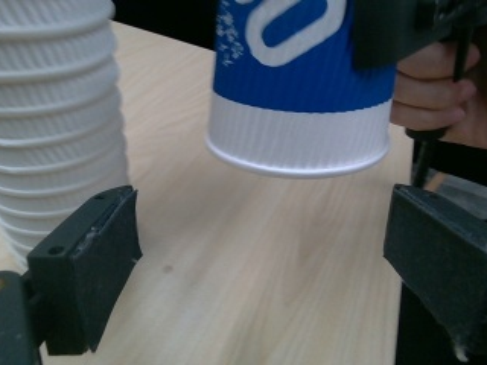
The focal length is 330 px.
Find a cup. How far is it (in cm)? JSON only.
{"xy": [297, 125], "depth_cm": 11.4}
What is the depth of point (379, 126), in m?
0.122
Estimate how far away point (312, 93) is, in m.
0.109
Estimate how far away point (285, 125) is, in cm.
11.4
